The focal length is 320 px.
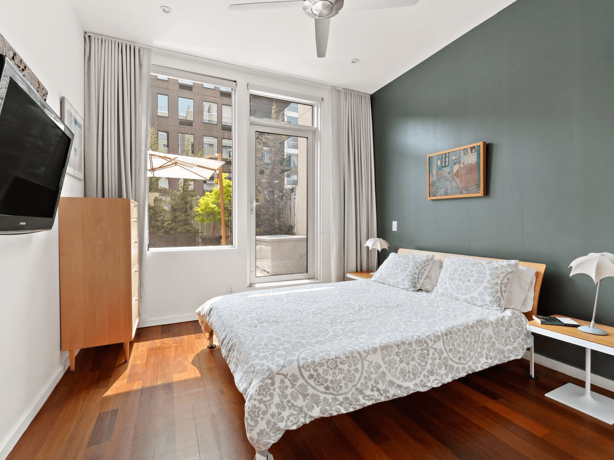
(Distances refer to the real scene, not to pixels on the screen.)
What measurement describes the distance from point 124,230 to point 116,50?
6.38 feet

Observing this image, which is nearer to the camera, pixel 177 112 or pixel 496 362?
pixel 496 362

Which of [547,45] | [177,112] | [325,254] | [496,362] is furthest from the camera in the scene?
[325,254]

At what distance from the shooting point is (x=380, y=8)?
96.7 inches

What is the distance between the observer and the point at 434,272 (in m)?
3.11

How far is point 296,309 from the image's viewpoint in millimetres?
2327

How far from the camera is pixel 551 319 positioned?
7.16 ft

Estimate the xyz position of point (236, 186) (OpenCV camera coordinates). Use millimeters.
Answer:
(-834, -515, 3813)

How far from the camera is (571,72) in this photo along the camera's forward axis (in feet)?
7.76

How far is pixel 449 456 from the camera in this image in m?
1.54

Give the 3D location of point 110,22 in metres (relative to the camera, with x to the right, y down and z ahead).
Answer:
(-1.77, -1.87, 2.93)

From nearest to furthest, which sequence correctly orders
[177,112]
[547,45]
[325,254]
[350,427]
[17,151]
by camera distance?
[17,151]
[350,427]
[547,45]
[177,112]
[325,254]

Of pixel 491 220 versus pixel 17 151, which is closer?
pixel 17 151

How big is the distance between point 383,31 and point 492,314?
2.62 metres

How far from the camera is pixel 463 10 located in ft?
9.16

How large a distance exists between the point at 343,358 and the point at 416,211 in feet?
8.48

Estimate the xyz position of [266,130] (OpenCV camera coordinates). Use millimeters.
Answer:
(-505, -1234, 4038)

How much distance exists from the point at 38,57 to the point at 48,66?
17cm

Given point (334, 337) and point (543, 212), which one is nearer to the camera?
point (334, 337)

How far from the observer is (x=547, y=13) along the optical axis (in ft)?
8.17

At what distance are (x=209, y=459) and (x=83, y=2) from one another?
3.44 metres

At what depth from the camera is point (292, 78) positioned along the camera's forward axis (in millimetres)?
4033

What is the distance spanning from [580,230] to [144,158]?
3.77m
